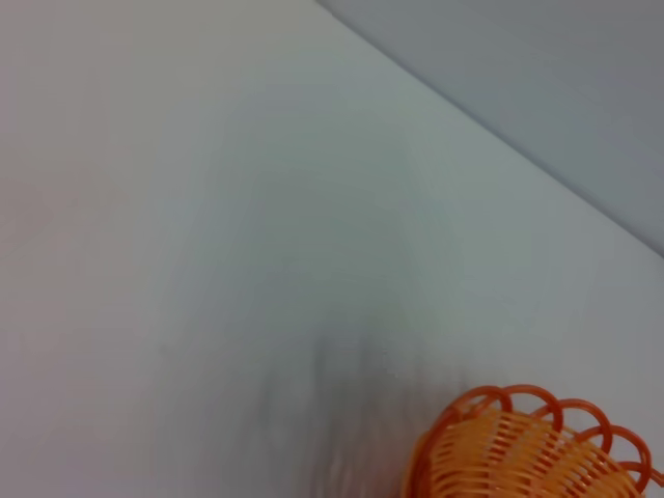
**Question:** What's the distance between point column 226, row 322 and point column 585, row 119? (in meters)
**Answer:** 0.299 m

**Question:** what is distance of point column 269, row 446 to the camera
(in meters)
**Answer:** 0.204 m

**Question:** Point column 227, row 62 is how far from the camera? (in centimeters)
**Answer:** 27.7 cm

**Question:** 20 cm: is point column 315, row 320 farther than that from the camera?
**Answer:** yes

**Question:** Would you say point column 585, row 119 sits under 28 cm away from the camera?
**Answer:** no

